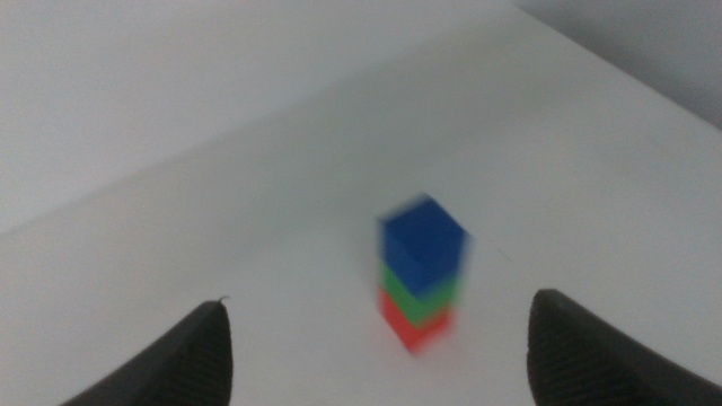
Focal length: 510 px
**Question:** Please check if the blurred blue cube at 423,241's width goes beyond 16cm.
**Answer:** nope

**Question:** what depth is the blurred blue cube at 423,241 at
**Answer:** 393mm

